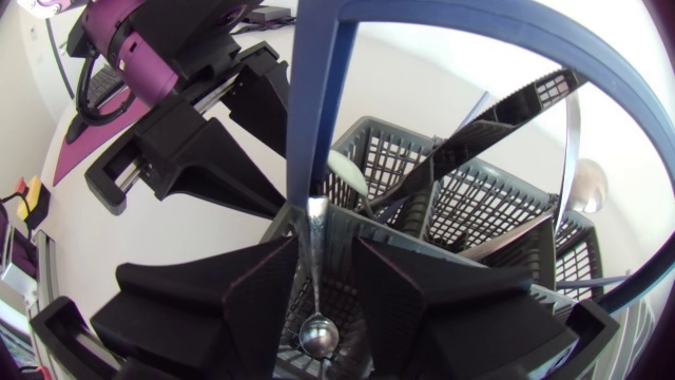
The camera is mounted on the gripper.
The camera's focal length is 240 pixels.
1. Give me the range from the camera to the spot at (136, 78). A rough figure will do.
It's roughly 0.09 meters from the lens.
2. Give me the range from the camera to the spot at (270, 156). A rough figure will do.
It's roughly 0.29 meters from the lens.
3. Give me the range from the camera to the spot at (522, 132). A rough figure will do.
It's roughly 0.37 meters from the lens.
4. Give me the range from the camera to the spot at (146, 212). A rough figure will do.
It's roughly 0.23 meters from the lens.
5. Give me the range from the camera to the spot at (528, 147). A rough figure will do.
It's roughly 0.34 meters from the lens.
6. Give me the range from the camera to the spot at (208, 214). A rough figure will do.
It's roughly 0.24 meters from the lens.
